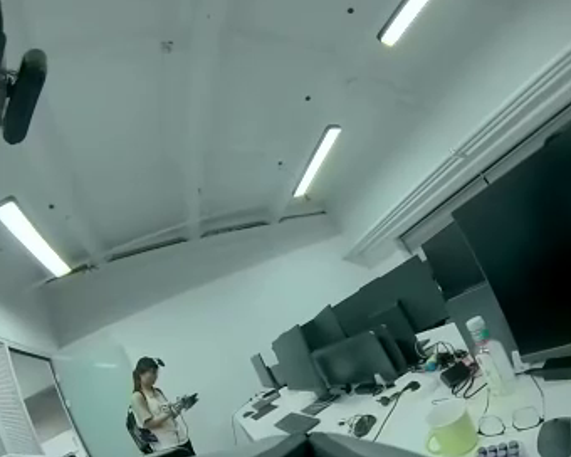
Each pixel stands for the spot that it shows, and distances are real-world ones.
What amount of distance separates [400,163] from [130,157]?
11.219ft

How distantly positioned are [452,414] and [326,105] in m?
3.429

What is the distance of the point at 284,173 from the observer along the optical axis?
4.038 m

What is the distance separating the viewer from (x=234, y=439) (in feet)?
7.828

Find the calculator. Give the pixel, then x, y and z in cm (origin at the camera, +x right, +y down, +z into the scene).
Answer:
(499, 456), at (33.7, 33.1, 20.4)

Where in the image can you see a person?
[158, 407]

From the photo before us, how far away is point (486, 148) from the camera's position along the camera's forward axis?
257.8cm

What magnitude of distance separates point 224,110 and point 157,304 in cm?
253.1

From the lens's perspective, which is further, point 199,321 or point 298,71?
point 199,321

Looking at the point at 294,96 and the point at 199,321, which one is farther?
the point at 199,321

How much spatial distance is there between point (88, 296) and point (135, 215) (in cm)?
128.0

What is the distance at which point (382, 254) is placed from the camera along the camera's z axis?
432.1 cm

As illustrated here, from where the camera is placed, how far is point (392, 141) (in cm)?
363.9

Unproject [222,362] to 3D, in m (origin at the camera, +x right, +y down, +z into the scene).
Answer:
(-0.866, 1.686, 2.955)

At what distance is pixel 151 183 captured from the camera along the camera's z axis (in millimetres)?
3011

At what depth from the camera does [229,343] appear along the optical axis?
123.21 inches

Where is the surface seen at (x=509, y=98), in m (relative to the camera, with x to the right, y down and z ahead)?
(2.146, -1.485, 2.015)

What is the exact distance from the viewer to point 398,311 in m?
1.007
